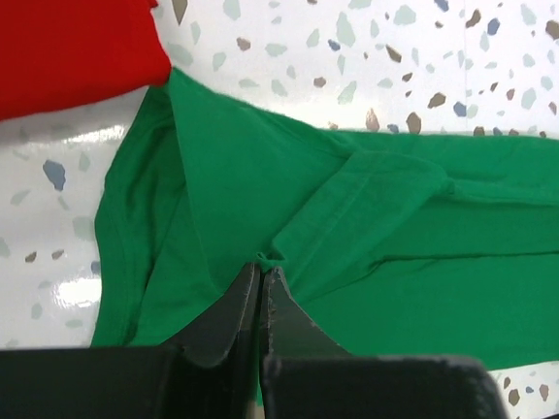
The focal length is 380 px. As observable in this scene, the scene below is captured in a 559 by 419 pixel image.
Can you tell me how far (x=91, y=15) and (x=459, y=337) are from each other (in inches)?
15.22

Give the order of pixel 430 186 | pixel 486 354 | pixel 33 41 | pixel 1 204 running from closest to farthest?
pixel 33 41 < pixel 1 204 < pixel 430 186 < pixel 486 354

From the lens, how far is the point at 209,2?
10.74 inches

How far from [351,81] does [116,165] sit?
192 millimetres

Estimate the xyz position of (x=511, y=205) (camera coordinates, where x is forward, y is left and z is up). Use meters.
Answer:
(0.348, -0.217, 0.004)

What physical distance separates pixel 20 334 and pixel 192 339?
0.839ft

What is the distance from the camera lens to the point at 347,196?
27.8cm

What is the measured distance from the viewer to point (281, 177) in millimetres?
270

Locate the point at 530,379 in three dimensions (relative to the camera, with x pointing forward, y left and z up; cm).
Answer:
(39.2, -26.5, -18.0)

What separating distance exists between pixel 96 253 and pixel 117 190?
49mm

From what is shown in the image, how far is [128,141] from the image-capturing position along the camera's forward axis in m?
0.265

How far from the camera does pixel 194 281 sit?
11.02 inches

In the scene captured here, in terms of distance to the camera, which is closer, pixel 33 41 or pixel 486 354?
pixel 33 41

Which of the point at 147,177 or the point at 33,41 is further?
the point at 147,177

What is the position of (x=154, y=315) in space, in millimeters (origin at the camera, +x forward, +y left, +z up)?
(276, 91, -78)

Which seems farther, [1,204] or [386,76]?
[386,76]

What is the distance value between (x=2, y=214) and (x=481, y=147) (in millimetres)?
380

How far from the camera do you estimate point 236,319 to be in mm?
90

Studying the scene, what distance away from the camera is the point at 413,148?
1.029 ft

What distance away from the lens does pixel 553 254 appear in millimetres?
380

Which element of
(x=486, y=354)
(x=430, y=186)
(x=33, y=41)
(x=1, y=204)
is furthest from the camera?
(x=486, y=354)

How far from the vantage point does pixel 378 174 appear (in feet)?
0.935

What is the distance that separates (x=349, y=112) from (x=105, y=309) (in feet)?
0.791
